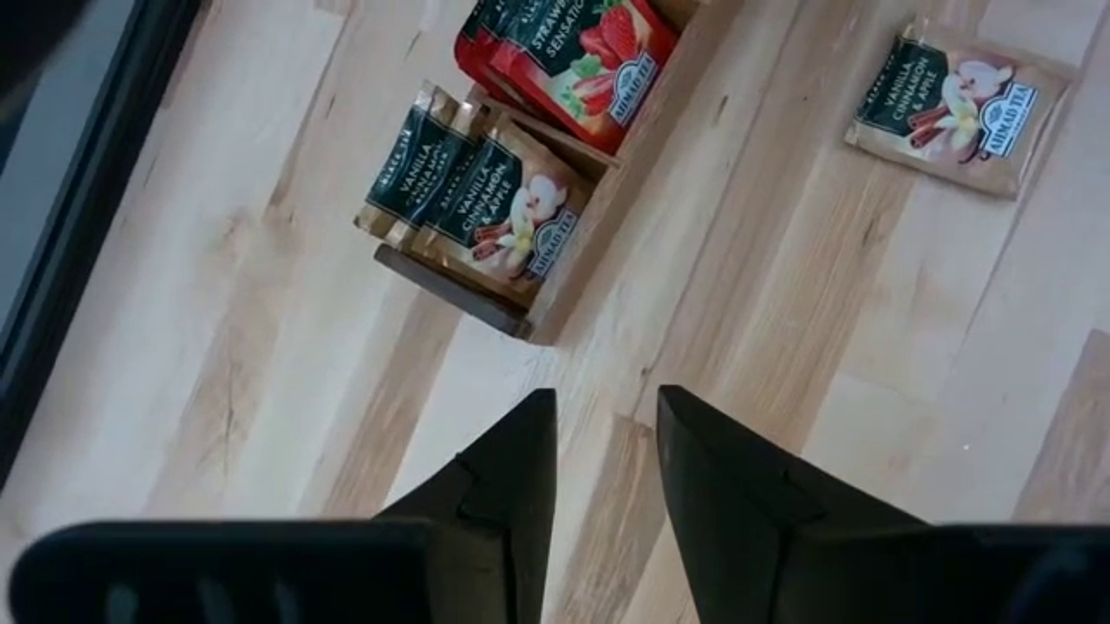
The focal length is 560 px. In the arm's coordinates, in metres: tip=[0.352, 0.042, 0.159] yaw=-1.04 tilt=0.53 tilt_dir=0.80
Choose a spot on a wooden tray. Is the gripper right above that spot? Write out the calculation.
Wooden tray: pixel (476, 304)
Spot straight below the gripper: (634, 412)
Offset right in the image: about -0.058 m
Offset up in the image: about 0.042 m
Image right, in the arm's axes = (cos(yaw), sin(yaw)) = (cos(-1.04), sin(-1.04)) = (0.506, -0.862)
Image up, in the arm's axes = (-sin(yaw), cos(yaw)) = (0.862, 0.506)
Move = offset right * image right + offset up * image up = -0.058 * (0.506, -0.862) + 0.042 * (0.862, 0.506) = (0.007, 0.071) m
Target = tip + move = (0.352, 0.042) + (0.007, 0.071) = (0.359, 0.113) m
Distance to move = sqrt(0.007^2 + 0.071^2) = 0.071 m
Lined up (within 0.02 m)? 0.071 >= 0.02, so no
